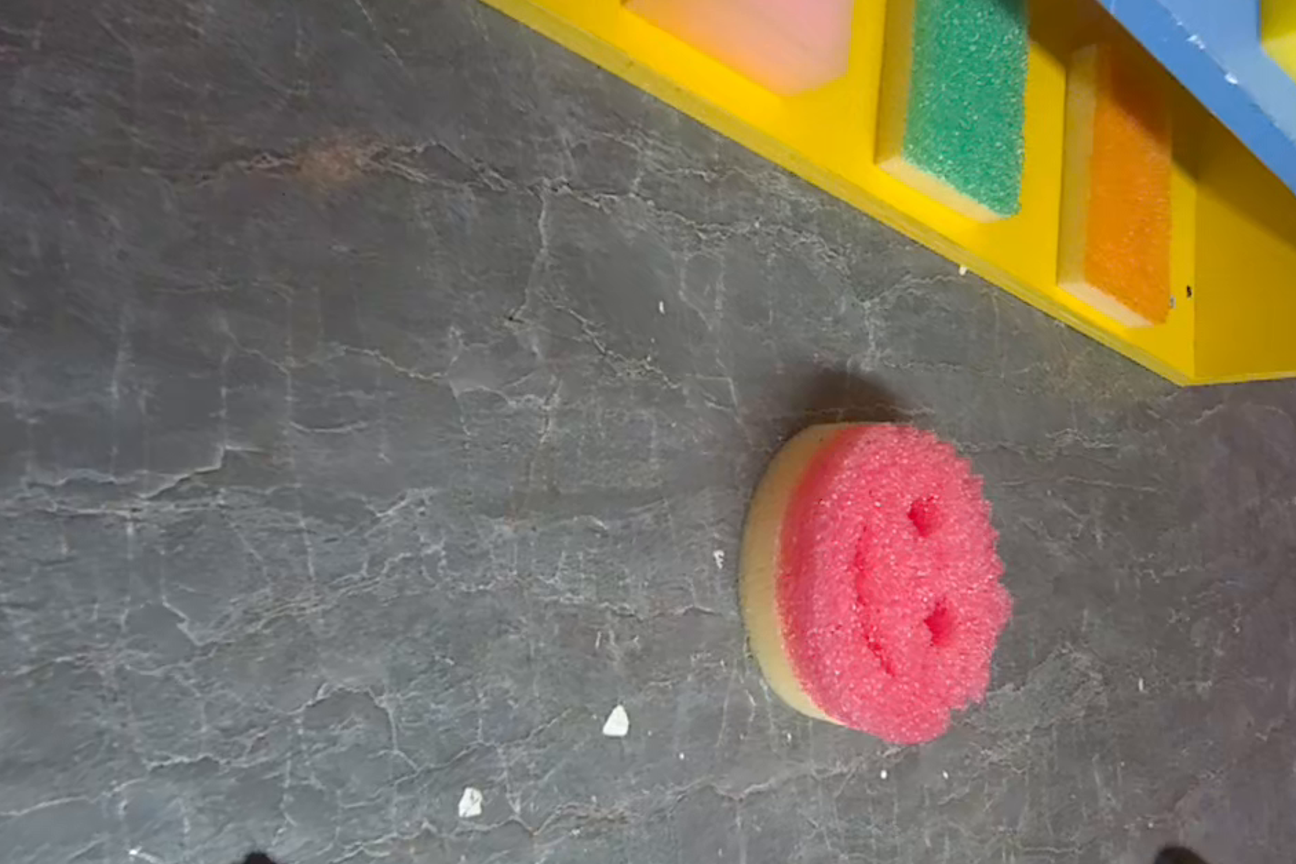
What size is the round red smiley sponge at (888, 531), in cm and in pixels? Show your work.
Real size ~ 9.7 cm
Endpoints: (830, 719), (921, 430)
Size in the image = sqrt((921 - 830)**2 + (719 - 430)**2) = 303 px
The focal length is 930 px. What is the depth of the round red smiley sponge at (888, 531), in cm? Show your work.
Distance = focal length * real size / size in the image = 930 * 9.7 / 303 = 29.8 cm
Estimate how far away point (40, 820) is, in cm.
19.1
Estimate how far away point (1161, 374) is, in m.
0.53
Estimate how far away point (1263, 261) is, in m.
0.51
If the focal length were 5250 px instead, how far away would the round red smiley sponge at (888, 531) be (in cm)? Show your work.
Distance = focal length * real size / size in the image = 5250 * 9.7 / 303 = 168.1 cm
